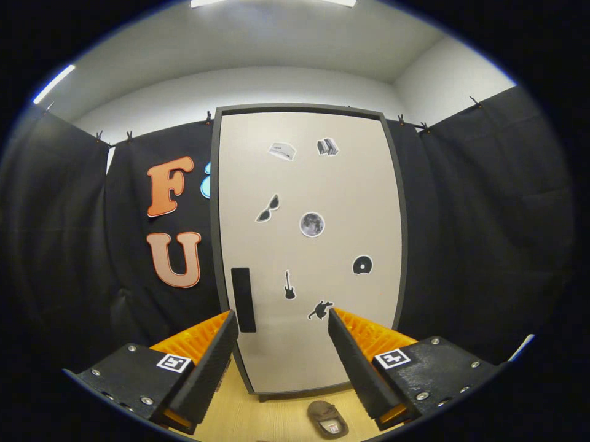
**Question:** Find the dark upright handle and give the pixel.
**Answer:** <243, 299>

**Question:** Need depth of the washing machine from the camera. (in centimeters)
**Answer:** not found

